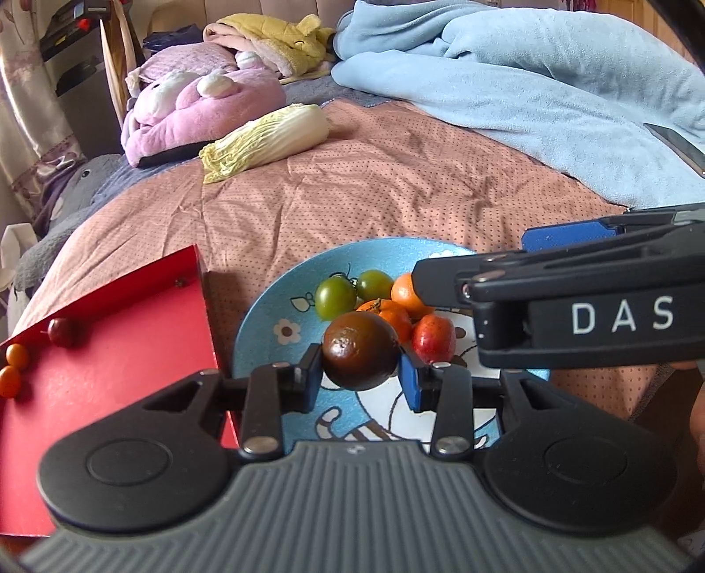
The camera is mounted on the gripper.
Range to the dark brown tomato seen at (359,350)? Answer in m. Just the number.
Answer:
0.136
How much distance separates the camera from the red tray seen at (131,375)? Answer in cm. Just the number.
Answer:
21.4
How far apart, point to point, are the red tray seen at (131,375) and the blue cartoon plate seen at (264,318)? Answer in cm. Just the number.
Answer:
13.1
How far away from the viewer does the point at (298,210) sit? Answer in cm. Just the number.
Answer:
36.6
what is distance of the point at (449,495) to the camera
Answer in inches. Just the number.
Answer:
1.8
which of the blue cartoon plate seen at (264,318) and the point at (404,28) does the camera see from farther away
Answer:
point at (404,28)
